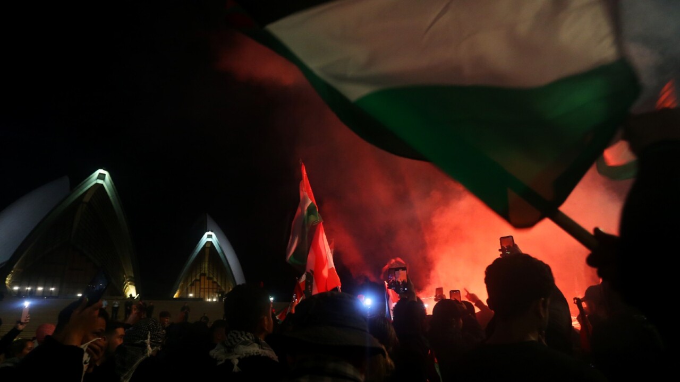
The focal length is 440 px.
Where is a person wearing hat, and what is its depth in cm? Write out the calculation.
Location: (330, 339)
Opposite edges: (313, 295), (347, 380)
Apparent span = sqrt((347 - 313)^2 + (380 - 295)^2) = 92 px
Real span ≈ 37.9 cm
Depth = focal length * real span / apparent span = 440 * 37.9 / 92 = 181.3 cm
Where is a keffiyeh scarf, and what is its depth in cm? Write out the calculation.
Location: (241, 348)
Opposite edges: (210, 350), (271, 347)
Apparent span = sqrt((271 - 210)^2 + (350 - 347)^2) = 61 px
Real span ≈ 37.7 cm
Depth = focal length * real span / apparent span = 440 * 37.7 / 61 = 271.9 cm
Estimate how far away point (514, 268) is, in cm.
220.2
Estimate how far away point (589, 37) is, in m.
1.730
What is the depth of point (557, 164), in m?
1.686
